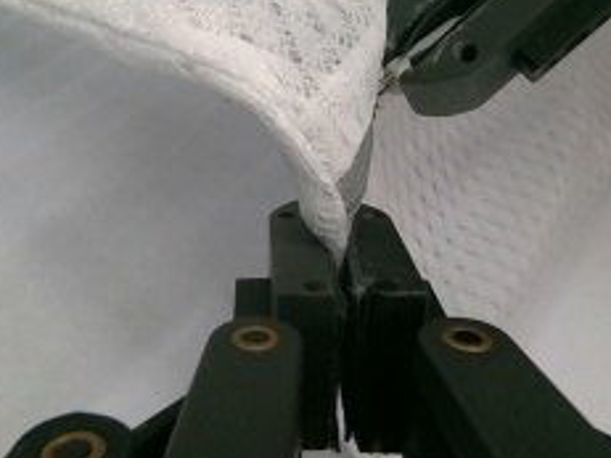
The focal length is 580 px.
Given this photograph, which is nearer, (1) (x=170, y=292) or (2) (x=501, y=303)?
(1) (x=170, y=292)

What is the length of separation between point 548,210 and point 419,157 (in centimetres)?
4.8

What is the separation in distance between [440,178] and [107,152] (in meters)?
0.091

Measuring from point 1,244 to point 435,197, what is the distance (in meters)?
0.110

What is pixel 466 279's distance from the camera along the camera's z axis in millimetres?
157

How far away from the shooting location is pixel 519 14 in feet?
0.337

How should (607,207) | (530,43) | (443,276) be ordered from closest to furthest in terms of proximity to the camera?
(530,43) < (443,276) < (607,207)

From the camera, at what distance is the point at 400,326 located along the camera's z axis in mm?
72

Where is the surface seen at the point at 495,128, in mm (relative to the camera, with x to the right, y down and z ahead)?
(58, -31, 181)

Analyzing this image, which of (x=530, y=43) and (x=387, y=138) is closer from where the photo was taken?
(x=530, y=43)

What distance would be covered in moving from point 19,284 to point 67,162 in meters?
0.028

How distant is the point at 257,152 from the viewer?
140 mm

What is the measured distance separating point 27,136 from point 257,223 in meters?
0.054

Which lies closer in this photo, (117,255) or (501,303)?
(117,255)

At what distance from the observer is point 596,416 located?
0.167 meters

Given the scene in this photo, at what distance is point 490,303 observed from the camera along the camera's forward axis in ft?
0.523

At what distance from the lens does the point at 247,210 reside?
0.440 ft

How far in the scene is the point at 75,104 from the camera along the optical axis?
0.407ft

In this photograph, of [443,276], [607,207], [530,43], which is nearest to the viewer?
[530,43]

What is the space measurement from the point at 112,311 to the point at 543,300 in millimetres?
122

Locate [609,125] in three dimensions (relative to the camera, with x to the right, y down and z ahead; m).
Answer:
(0.105, -0.035, 0.205)

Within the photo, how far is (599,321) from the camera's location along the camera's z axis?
0.179 m

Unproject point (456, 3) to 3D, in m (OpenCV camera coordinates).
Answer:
(0.028, -0.043, 0.112)
